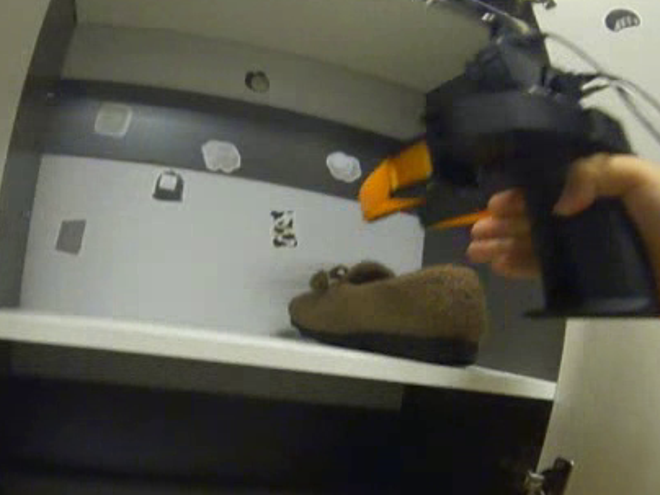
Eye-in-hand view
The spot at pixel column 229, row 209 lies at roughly 0.60 m from the camera.
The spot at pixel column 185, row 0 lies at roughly 0.55 m from the camera.
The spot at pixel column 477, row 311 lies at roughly 0.39 m from the camera.
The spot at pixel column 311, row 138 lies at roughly 0.65 m from the camera.
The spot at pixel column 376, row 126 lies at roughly 0.70 m from the camera.
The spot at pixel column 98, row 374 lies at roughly 0.51 m from the camera.
